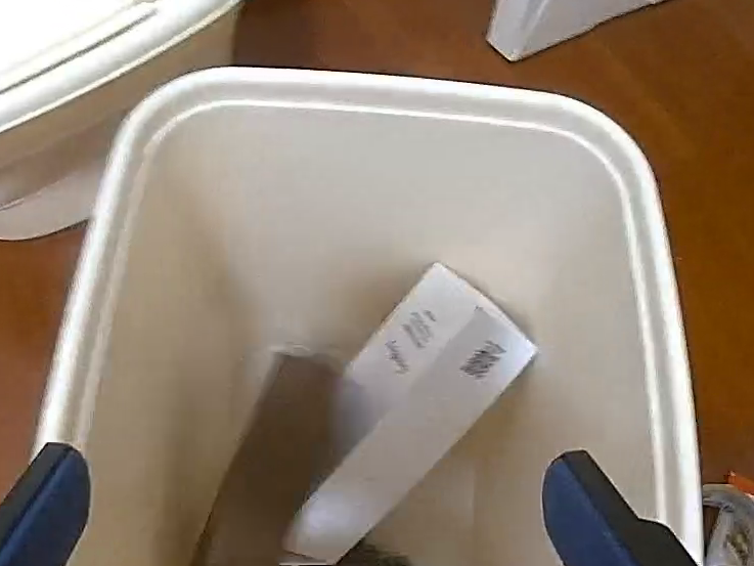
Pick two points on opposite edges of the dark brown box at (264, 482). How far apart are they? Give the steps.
Real size ≈ 4.3 cm
Opposite edges: (228, 467), (304, 500)
Apparent size = √((304 − 228)² + (500 − 467)²) = 83 px
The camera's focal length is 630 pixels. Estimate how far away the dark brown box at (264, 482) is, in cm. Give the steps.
Depth = focal length × real size ÷ apparent size = 630 × 4.3 ÷ 83 = 32.6 cm
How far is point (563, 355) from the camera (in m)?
0.278
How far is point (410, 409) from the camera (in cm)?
32.6
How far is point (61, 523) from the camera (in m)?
0.093
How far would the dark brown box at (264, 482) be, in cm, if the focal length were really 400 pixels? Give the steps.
Depth = focal length × real size ÷ apparent size = 400 × 4.3 ÷ 83 = 20.7 cm
